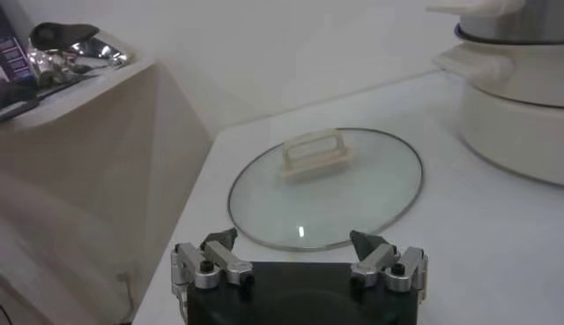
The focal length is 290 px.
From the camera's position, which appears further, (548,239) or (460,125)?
(460,125)

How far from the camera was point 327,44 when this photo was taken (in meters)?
0.626

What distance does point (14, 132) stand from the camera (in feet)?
1.157

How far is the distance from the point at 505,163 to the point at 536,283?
0.142 meters

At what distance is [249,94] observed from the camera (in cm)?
68.7

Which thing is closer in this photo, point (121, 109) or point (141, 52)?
point (141, 52)

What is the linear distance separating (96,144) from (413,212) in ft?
2.566

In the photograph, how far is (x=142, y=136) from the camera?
749mm

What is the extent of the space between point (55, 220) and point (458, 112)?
1.111 metres

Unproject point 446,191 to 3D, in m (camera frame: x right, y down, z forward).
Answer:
(0.193, 0.032, 0.341)

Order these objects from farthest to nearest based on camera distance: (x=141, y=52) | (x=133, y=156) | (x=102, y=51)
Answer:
(x=133, y=156) → (x=141, y=52) → (x=102, y=51)

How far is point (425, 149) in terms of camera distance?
0.418 meters

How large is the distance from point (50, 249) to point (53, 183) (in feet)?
0.926

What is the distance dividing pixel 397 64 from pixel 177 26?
1.598ft

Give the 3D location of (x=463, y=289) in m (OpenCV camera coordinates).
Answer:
(0.154, 0.107, 0.245)

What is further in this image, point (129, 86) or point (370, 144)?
point (129, 86)

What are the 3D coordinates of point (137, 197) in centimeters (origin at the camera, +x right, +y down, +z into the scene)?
(-43.0, 9.8, 84.8)

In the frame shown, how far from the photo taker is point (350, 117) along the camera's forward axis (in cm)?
57.4

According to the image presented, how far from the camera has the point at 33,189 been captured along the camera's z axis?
0.836m

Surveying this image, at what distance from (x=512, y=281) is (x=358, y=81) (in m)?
0.512

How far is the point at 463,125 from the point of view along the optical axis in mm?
391

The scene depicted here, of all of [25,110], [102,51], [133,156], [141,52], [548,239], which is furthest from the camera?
[133,156]

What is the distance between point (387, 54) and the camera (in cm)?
63.2
